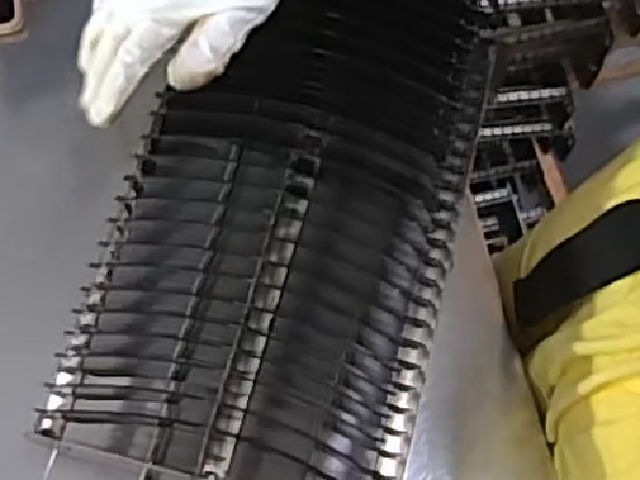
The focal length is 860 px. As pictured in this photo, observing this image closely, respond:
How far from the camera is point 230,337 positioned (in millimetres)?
490

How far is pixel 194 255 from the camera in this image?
51.1 centimetres

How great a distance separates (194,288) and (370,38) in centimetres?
19.7

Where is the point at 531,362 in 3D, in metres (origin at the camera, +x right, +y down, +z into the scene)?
(0.128, 0.074, 0.515)

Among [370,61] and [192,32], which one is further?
[370,61]

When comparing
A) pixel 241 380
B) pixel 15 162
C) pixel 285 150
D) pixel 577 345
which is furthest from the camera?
pixel 15 162

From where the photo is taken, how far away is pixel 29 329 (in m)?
0.548

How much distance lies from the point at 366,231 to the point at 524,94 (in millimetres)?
488

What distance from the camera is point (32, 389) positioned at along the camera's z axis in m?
0.528

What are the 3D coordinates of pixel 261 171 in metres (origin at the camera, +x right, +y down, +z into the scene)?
(-0.035, -0.042, 0.529)

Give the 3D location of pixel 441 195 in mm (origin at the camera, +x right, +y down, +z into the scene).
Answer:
(70, -25, 493)

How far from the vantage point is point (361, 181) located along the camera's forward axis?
0.537 m

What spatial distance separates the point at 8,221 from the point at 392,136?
25.9 cm

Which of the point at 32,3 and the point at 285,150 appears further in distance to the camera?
the point at 32,3

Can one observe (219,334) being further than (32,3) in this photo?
No

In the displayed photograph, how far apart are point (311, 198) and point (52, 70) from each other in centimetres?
21.6

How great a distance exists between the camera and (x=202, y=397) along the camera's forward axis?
0.470 m

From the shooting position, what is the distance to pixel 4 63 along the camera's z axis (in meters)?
0.603

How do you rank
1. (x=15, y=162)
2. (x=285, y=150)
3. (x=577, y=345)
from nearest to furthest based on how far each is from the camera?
(x=577, y=345), (x=285, y=150), (x=15, y=162)

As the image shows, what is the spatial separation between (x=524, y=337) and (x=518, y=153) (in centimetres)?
61.9

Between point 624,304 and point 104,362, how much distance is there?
0.271m

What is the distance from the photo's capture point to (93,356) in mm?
471

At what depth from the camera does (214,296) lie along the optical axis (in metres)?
0.502
